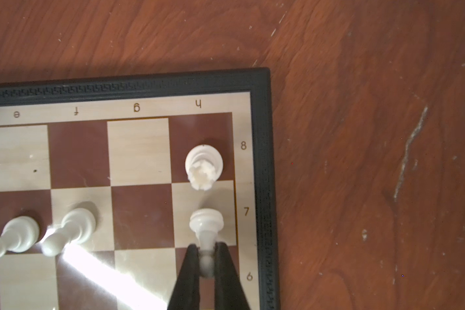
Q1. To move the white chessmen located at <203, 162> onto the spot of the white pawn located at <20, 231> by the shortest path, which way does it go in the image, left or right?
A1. Left.

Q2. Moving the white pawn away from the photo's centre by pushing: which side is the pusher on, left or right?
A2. Right.

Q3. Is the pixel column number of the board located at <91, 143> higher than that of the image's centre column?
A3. No.

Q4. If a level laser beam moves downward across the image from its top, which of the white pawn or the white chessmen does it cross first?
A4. The white chessmen.

